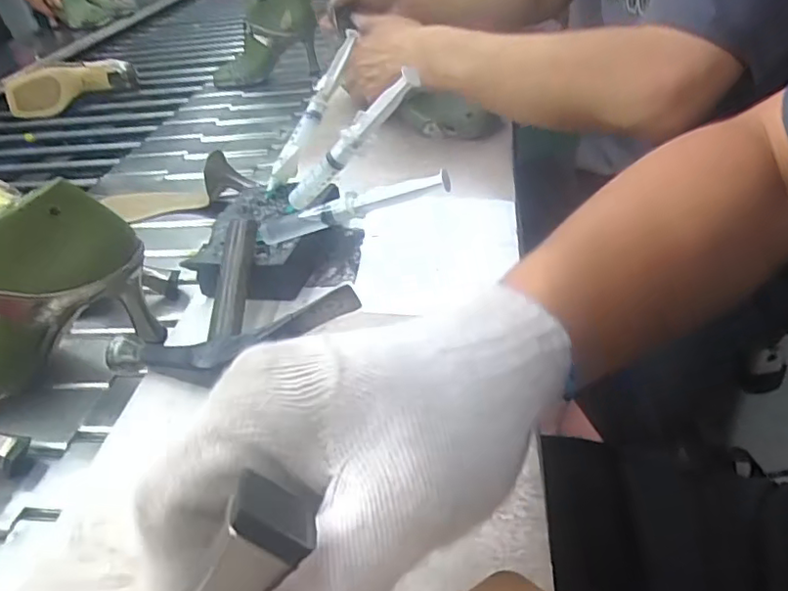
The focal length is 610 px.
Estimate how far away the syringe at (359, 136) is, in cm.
44.4
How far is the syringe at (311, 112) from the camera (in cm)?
54.5
